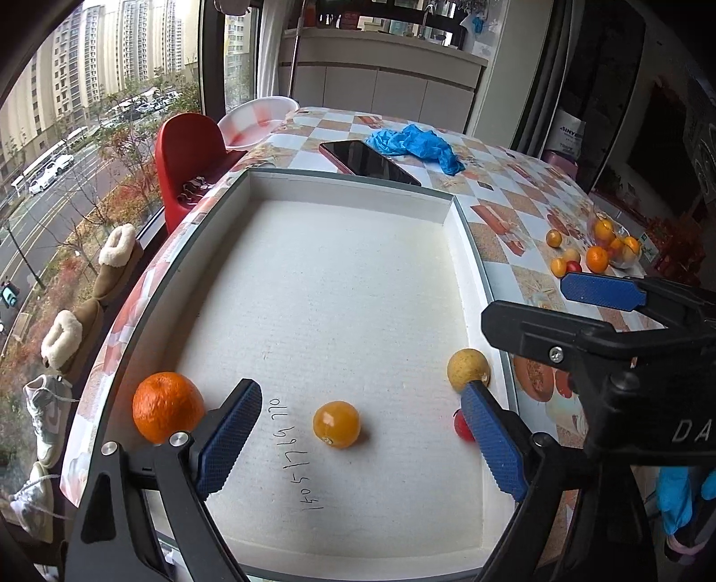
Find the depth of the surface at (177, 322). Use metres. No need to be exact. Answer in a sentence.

The range from the camera to the surface at (177, 322) is 0.15 metres.

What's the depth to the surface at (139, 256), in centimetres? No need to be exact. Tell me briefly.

The surface at (139, 256) is at a depth of 65 centimetres.

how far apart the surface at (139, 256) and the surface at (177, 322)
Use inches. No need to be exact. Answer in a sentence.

The vector from the surface at (139, 256) to the surface at (177, 322) has a length of 30 inches.

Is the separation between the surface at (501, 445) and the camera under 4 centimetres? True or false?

False

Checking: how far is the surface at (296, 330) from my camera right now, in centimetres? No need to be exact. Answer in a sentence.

In camera coordinates, the surface at (296, 330) has a depth of 17 centimetres.

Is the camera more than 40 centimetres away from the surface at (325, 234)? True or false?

False

